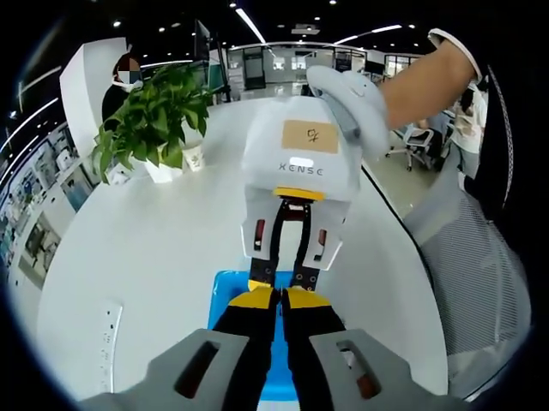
For this image, is the camera closer to the surface at (391, 321) or not, when compared with the surface at (359, 201)?

yes

dist the surface at (198, 291) to the surface at (256, 88)? A rough figure will do.

I'd say 5946 millimetres.

Distance between the surface at (270, 151) and the surface at (138, 188) please
A rough figure will do.

Around 627 millimetres, point to point.

How far is the surface at (138, 188) from where the picture was taken? A rough figure will do.

I'd estimate 486 millimetres.

